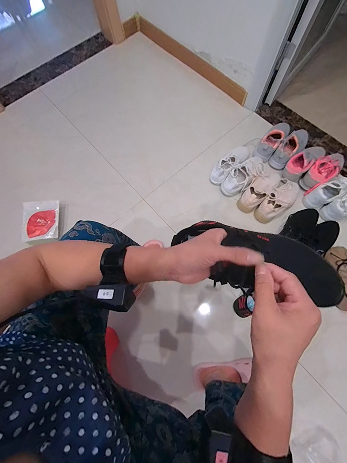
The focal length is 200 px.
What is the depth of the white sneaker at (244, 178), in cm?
91.8
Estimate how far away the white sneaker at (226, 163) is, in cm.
94.6
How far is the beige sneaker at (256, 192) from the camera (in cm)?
89.3
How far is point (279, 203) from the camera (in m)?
0.83
